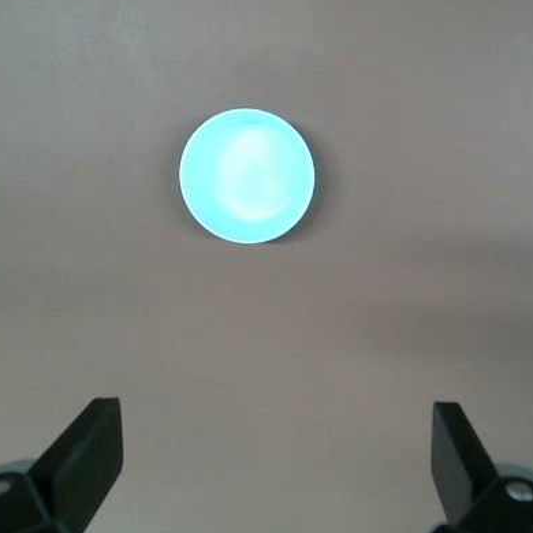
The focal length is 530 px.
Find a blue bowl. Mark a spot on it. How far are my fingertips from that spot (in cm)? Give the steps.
Where the fingertips would meet: at (281, 413), depth: about 16.4 cm
Blue bowl: at (246, 176), depth: about 50.5 cm
Forward = object depth - fingertip depth = 50.5 - 16.4 = 34.1 cm
Right of the fingertips: about -5.6 cm
Down from the fingertips: about -10.1 cm
Straight-line distance = sqrt(forward^2 + right^2 + down^2) = sqrt(34.1^2 + (-5.6)^2 + (-10.1)^2) = 36.0 cm
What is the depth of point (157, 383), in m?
0.55
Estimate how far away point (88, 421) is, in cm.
13.3
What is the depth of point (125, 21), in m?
0.49
